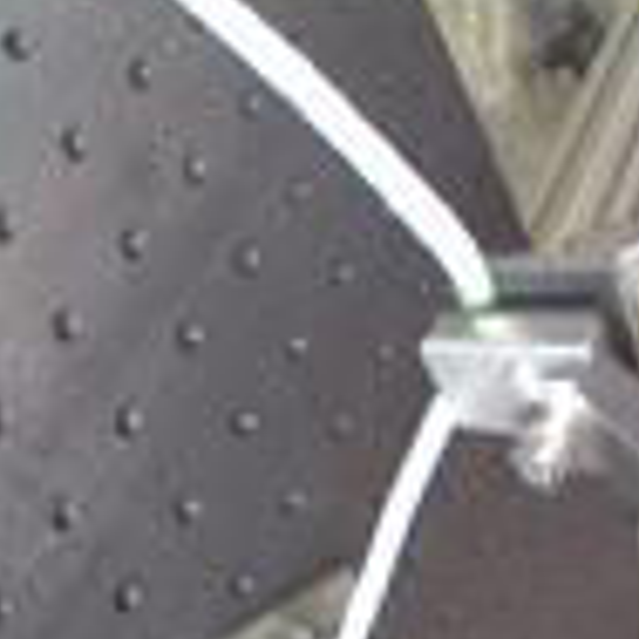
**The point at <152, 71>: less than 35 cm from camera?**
yes

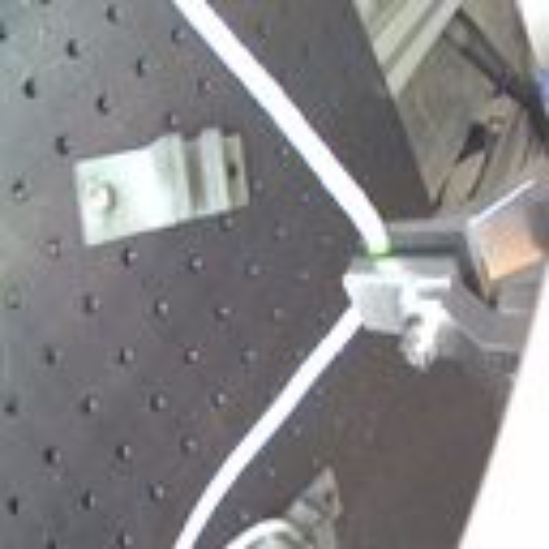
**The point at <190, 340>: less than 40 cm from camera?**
yes

